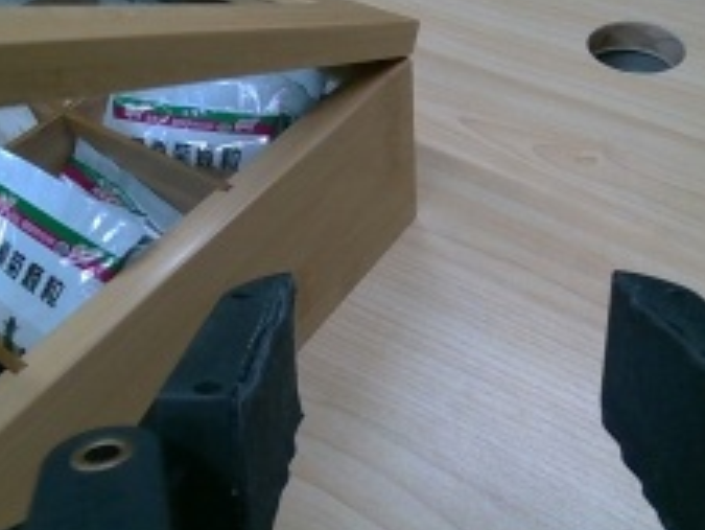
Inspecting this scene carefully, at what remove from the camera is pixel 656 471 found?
0.083m

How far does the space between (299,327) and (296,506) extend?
0.059m

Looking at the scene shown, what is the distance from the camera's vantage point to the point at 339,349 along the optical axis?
241 millimetres

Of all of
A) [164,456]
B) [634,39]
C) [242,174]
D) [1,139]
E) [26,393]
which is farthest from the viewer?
[634,39]

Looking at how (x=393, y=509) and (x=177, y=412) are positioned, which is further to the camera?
(x=393, y=509)

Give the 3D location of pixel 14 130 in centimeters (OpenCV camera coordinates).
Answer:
(-11.3, -4.5, 23.5)

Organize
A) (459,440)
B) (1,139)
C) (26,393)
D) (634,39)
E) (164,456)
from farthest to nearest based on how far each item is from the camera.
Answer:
(634,39), (1,139), (459,440), (26,393), (164,456)

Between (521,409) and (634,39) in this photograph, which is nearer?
(521,409)

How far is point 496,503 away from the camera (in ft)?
0.657

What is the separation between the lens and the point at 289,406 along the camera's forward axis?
93 mm

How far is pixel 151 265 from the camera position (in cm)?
17.4

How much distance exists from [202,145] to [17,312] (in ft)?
0.231

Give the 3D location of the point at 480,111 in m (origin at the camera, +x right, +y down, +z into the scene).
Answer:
(0.062, -0.073, 0.323)

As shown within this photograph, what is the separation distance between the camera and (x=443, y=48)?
1.189 ft

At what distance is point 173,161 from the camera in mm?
202

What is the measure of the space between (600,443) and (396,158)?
119 mm

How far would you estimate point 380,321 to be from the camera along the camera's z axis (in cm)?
24.8

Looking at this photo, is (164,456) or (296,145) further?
(296,145)

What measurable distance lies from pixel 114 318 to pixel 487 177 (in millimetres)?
180

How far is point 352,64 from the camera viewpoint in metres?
0.223

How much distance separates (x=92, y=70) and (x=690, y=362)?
0.123 m

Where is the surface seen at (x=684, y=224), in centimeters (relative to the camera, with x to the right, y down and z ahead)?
(13.3, -1.6, 26.5)

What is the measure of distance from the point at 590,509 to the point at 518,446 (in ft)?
0.092
